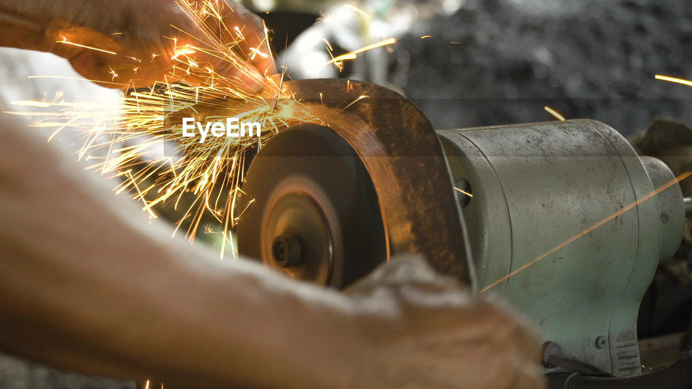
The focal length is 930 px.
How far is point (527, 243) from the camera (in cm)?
62.5
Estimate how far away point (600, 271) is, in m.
0.654
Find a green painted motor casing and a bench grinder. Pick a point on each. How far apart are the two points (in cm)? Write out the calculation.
Green painted motor casing: pixel (557, 211), depth ≈ 63.6 cm
Bench grinder: pixel (468, 210), depth ≈ 61.6 cm
Difference in the image plane ≈ 6.4 cm
Depth difference = 63.6 − 61.6 = 2.0 cm
Distance = √(difference in the image plane² + depth difference²) = √(6.4² + 2.0²) = 6.7 cm
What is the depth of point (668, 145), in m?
0.866
